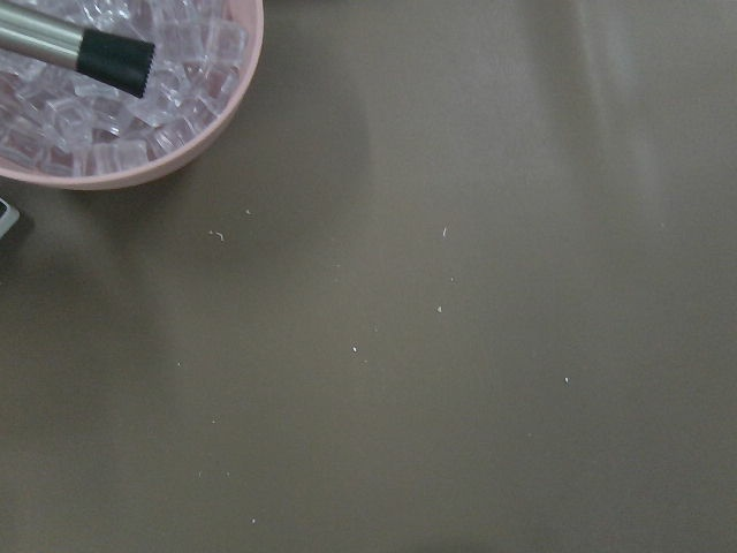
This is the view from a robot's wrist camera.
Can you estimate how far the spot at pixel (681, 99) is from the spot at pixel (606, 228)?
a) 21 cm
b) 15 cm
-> b
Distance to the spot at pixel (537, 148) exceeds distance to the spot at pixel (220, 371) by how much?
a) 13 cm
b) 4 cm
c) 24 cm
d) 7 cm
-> d
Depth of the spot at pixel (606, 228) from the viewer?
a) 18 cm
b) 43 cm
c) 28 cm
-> b
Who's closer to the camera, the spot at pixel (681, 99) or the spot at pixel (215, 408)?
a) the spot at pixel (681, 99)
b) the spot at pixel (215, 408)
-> b
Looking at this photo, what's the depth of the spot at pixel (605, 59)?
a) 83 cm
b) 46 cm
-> b
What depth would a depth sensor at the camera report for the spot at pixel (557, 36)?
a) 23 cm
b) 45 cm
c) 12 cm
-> b
